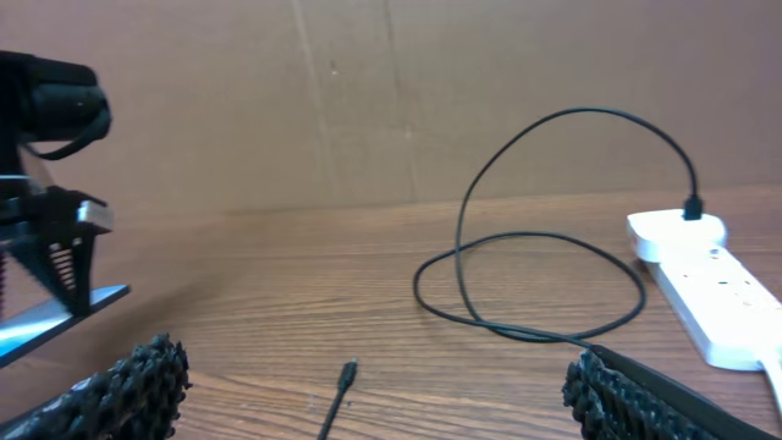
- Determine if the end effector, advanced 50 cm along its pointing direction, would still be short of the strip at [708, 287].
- No
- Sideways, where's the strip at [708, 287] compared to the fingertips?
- From here, 26.0 cm right.
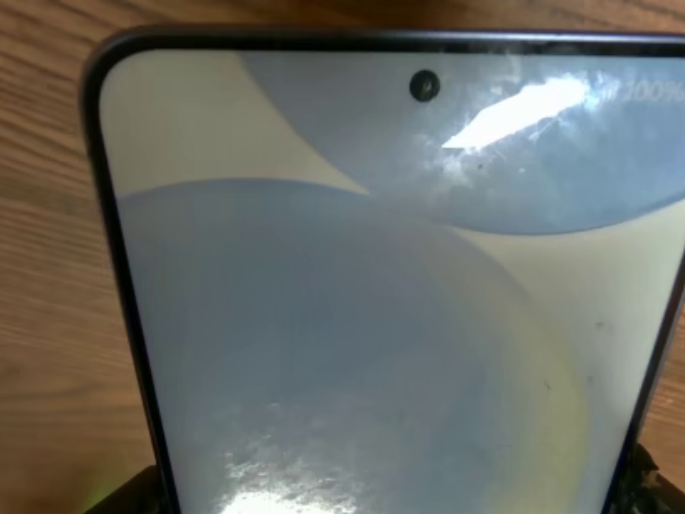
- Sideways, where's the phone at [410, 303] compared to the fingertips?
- From here, 0.6 cm right.
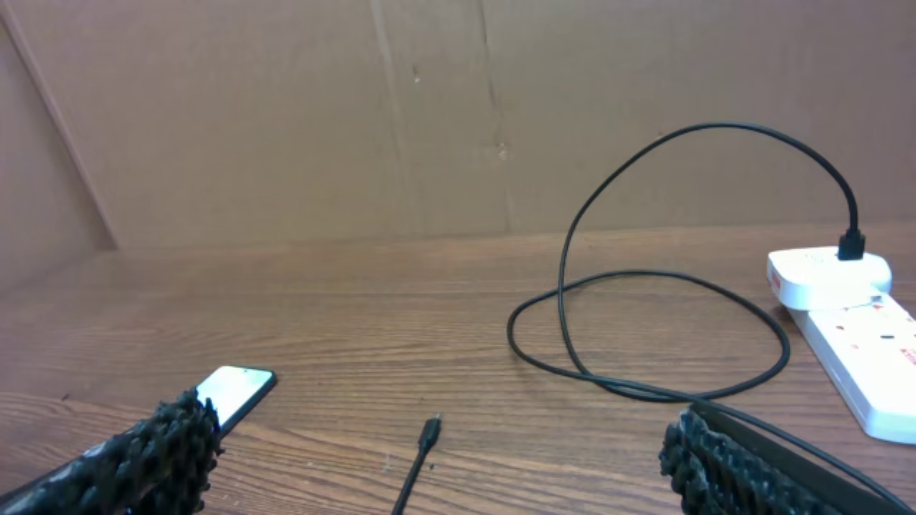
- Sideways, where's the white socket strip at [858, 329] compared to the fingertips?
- From here, 28.1 cm right.
